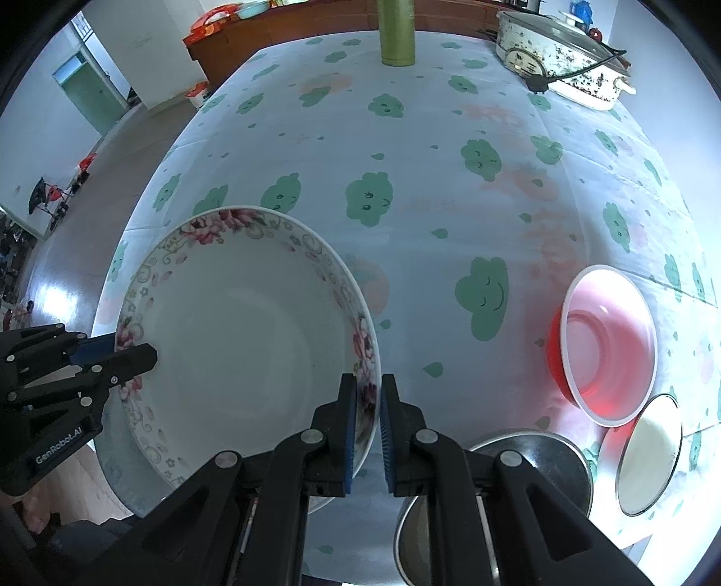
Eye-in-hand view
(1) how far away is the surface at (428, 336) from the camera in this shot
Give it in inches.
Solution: 8.0 inches
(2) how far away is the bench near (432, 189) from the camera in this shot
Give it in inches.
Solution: 9.4 inches
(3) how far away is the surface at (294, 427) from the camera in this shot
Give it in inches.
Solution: 5.4 inches
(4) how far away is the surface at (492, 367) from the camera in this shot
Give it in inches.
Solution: 7.4 inches
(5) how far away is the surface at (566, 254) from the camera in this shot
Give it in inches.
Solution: 8.1 inches
